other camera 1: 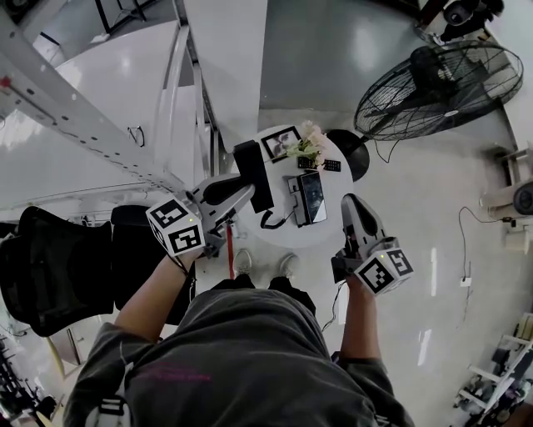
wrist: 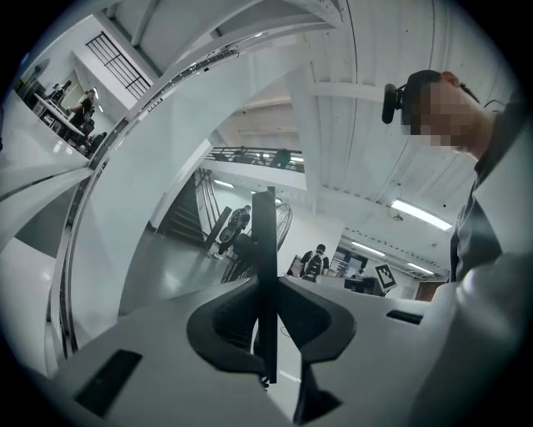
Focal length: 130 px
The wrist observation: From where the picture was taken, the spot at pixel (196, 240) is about 9 ft away.
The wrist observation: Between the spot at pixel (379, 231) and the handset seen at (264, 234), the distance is 14 ft.
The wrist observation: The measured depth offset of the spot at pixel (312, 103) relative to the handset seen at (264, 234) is 4 ft.
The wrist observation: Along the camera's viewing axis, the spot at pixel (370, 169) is 5 ft out.
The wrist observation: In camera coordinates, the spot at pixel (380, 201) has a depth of 7 ft.
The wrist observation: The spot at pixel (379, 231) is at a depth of 9 ft.
